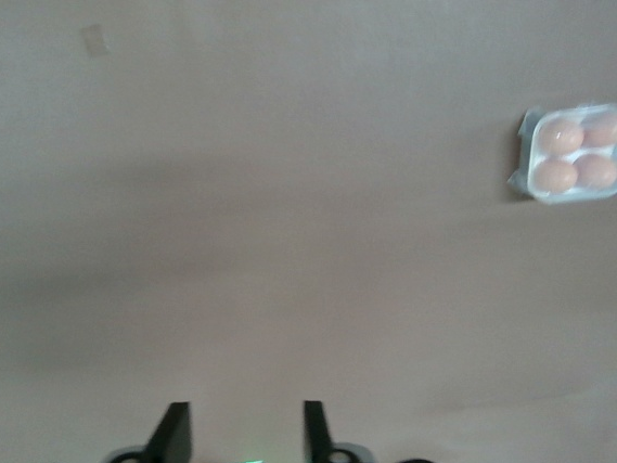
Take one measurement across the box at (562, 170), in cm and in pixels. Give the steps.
Real span ≈ 11.1 cm
Endpoints: (562, 110), (562, 203)
Span in pixels = 203 - 110 = 93 px
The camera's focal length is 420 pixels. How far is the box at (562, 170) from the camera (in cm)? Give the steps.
Depth = focal length × real span / span in pixels = 420 × 11.1 / 93 = 50.1 cm
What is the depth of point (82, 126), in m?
0.48
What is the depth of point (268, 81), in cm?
47.2
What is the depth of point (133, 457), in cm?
11.7
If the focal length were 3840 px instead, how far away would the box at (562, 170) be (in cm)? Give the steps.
Depth = focal length × real span / span in pixels = 3840 × 11.1 / 93 = 458.3 cm
